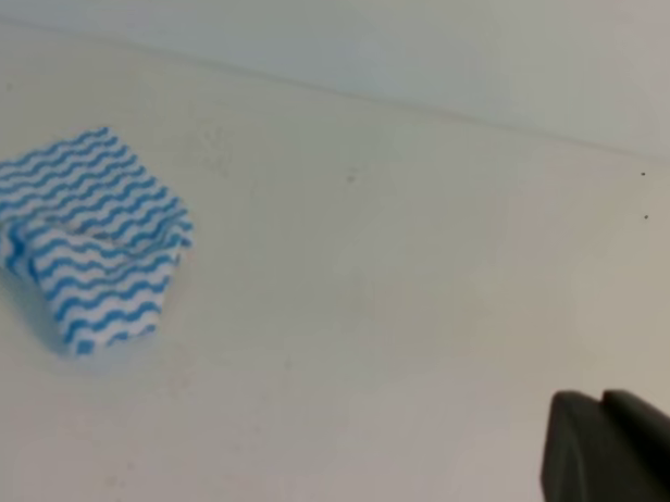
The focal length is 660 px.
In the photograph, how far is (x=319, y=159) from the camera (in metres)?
0.566

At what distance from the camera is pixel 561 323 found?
499 mm

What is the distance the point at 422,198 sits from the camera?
1.827 feet

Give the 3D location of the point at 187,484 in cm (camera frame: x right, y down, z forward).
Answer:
(-8.5, 13.4, 37.8)

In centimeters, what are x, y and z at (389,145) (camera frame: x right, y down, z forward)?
(4.9, -9.4, 59.2)

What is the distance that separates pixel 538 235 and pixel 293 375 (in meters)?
0.249

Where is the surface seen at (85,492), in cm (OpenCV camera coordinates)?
(-13.9, 13.5, 36.6)

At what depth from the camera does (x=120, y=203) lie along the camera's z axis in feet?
1.630

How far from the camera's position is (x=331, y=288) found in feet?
1.578

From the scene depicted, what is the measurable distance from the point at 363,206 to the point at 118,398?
0.243 m

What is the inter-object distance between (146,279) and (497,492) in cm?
26.2

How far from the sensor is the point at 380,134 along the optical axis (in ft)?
1.967

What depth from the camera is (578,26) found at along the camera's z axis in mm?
552

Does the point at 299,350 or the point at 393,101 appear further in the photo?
the point at 393,101

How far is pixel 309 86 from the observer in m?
0.626

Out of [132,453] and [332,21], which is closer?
[132,453]

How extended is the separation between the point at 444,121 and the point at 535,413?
29.4cm

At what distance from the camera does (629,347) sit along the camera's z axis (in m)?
0.498

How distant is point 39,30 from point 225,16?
0.177 metres

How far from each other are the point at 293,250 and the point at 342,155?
0.118m

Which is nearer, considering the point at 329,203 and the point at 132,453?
the point at 132,453
